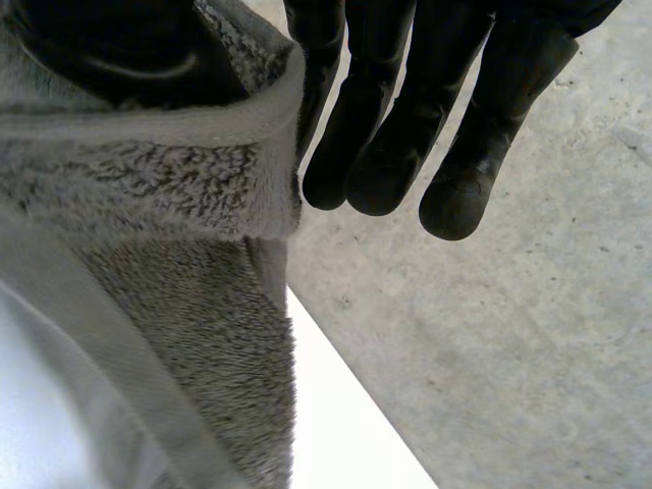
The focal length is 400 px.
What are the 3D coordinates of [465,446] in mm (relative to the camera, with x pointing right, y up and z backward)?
(237, -342, -662)

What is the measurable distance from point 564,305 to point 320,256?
410 millimetres

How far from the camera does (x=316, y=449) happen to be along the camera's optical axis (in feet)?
1.814

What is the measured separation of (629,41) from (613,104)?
86mm

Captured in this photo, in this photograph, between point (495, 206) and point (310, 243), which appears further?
point (310, 243)

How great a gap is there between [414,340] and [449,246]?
0.175 metres

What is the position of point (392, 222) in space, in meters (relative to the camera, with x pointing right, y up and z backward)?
(0.123, 0.033, -0.706)

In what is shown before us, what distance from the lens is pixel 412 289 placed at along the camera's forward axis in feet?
2.275

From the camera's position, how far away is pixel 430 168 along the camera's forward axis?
0.676 m

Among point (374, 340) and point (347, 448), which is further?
point (374, 340)

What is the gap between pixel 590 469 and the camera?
1.928 feet

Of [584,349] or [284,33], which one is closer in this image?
[584,349]

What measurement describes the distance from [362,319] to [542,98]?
0.462m

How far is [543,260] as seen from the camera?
607mm

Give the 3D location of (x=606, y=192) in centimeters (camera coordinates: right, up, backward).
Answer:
(40.8, 7.1, -57.1)

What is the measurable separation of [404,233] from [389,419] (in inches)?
13.08

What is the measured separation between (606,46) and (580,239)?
27.7 centimetres

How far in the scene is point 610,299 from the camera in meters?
0.572

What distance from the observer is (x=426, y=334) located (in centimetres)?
68.5

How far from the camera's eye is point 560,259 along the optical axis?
597 millimetres

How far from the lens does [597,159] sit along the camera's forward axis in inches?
22.60
